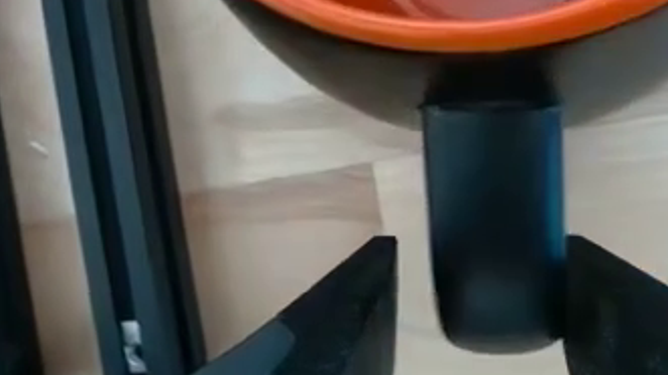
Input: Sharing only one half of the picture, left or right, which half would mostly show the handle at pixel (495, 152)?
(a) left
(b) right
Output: (b)
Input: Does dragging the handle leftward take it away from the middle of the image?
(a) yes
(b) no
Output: (b)
